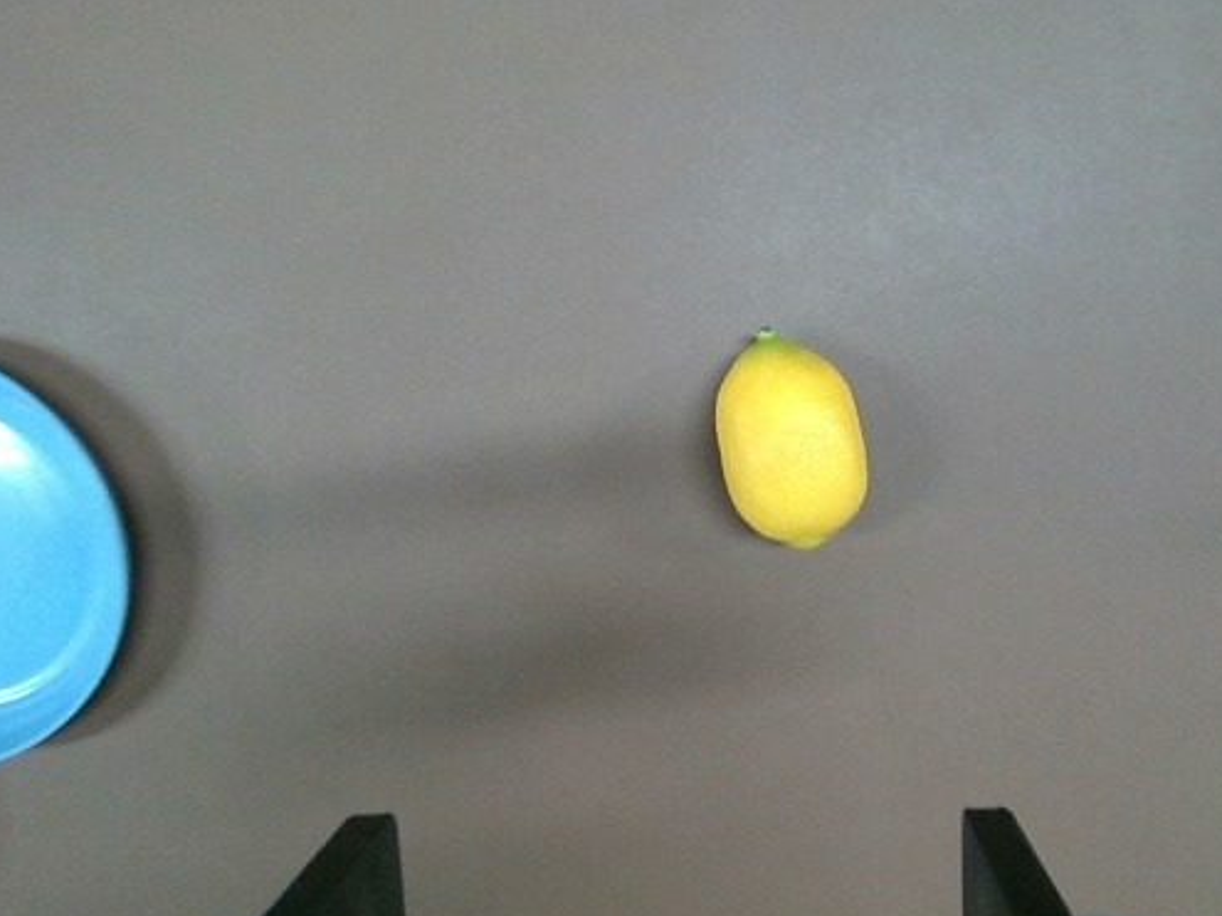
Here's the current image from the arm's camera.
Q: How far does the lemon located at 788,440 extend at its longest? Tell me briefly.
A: The longest visible dimension of the lemon located at 788,440 is 3.6 inches.
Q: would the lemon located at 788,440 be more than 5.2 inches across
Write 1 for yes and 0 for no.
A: 0
